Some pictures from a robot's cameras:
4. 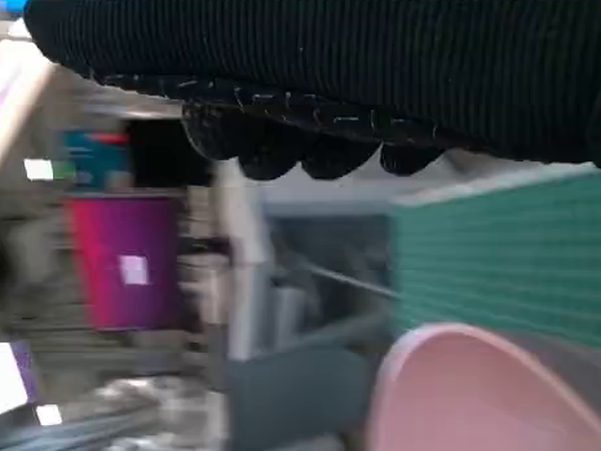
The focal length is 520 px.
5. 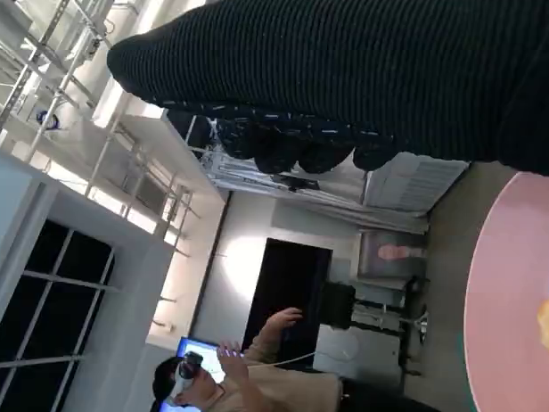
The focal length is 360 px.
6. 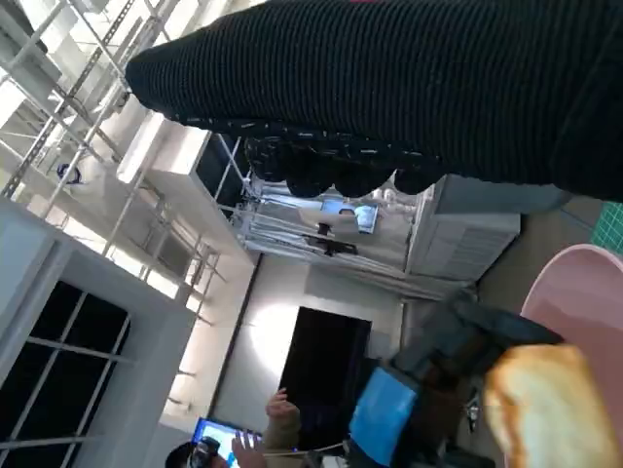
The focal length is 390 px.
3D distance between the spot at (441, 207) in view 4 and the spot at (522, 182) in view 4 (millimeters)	134
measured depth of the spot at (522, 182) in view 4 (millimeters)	432
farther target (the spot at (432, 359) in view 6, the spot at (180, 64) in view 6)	spot at (432, 359) in view 6
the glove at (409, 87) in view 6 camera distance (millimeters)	93
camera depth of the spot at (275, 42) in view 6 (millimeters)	103
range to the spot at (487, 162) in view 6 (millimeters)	95
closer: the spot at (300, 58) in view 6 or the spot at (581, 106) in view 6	spot at (581, 106) in view 6
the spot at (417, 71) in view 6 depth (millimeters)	91
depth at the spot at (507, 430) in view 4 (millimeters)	213
